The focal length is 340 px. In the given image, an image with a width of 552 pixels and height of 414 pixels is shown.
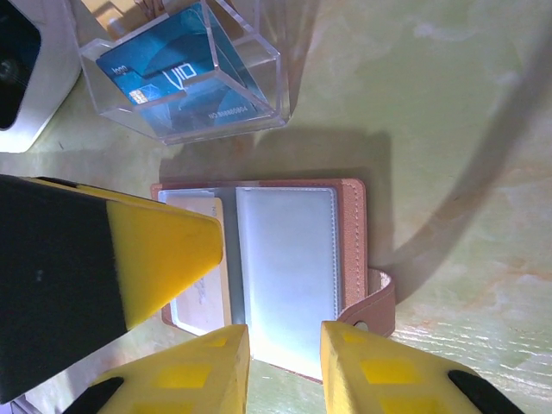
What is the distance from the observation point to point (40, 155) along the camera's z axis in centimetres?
36.9

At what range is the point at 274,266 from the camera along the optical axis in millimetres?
171

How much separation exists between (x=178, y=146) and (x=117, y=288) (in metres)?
0.151

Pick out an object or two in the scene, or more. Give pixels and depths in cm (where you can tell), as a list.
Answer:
- tan card (226, 289): 19.3 cm
- clear plastic box (250, 95)
- card holder (289, 259): 16.6 cm

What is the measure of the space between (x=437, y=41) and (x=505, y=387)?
13.3 cm

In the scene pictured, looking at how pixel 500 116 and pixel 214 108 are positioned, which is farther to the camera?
pixel 214 108

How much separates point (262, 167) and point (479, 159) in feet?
0.335

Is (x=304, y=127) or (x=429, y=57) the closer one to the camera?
(x=429, y=57)

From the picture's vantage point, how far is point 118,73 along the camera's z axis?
18.4 cm

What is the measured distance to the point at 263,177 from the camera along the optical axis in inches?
7.21

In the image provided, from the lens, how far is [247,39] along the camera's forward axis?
17.1 centimetres

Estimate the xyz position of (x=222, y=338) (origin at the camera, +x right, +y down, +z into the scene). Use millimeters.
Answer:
(-14, 32, 81)

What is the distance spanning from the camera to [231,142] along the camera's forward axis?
0.194 metres

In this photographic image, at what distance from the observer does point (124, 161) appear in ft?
0.871

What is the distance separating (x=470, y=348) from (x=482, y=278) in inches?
1.17

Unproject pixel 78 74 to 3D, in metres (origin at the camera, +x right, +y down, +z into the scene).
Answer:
(-0.173, -0.115, 0.288)

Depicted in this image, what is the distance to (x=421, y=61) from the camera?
12.9 cm

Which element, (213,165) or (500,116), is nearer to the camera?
(500,116)
